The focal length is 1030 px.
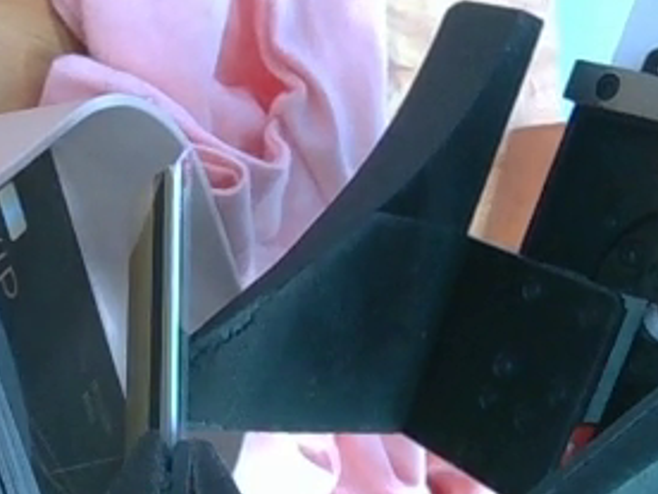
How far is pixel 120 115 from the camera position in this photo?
0.219m

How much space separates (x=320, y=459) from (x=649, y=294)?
147mm

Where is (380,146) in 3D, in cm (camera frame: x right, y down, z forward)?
(1.0, -2.1, 23.0)

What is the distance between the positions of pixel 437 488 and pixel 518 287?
7.31 inches

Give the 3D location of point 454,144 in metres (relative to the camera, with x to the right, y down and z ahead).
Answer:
(0.025, -0.021, 0.223)

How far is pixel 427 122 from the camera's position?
228 millimetres

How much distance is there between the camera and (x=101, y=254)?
24.6cm

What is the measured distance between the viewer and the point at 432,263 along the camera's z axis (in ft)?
0.746

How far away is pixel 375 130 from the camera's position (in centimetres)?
30.7

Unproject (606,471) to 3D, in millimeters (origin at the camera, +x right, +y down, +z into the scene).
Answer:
(38, 31, 147)

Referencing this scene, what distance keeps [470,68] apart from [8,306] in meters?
0.112

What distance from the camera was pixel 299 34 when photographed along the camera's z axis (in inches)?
11.68

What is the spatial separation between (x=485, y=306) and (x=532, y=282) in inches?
0.53

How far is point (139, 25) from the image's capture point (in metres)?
0.251

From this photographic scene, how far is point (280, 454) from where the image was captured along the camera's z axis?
0.296 metres

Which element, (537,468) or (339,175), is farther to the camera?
(339,175)

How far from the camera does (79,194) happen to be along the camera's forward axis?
23.8 cm

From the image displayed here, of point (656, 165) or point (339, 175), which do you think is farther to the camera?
point (339, 175)

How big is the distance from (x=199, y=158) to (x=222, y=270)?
2.8 centimetres

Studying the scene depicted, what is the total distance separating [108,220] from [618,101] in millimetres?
117
